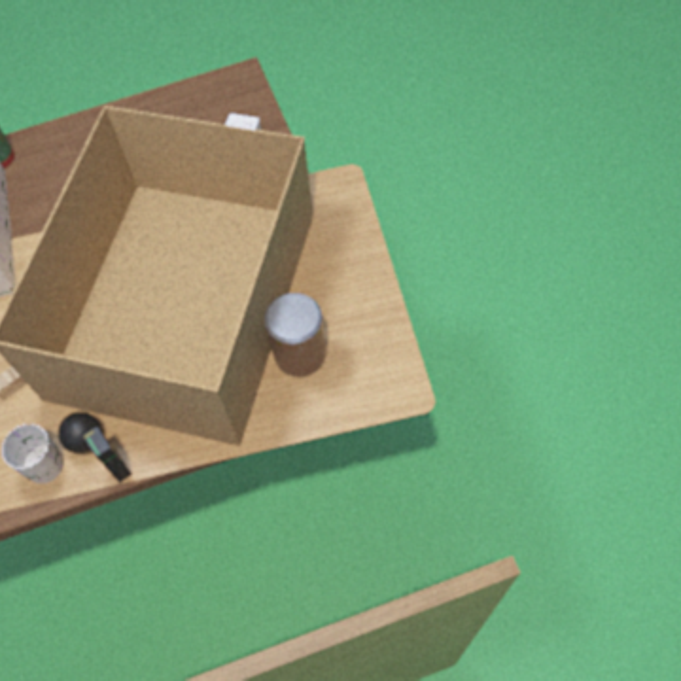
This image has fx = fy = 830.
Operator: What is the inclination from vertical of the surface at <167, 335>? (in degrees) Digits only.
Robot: 90
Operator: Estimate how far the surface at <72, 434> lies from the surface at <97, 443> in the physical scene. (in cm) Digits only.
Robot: 7.8
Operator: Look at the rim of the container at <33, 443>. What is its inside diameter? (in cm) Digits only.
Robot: 5.7
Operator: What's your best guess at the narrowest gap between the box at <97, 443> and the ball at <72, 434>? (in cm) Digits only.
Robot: 1.8
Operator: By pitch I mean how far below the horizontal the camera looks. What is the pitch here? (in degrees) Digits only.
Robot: 62
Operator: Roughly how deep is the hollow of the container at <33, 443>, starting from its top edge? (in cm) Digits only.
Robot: 6.6
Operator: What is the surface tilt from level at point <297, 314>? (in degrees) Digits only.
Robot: 0
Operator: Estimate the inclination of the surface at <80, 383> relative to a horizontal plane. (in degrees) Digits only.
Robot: 90
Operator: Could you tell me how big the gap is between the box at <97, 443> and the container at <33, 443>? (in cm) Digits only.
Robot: 5.5
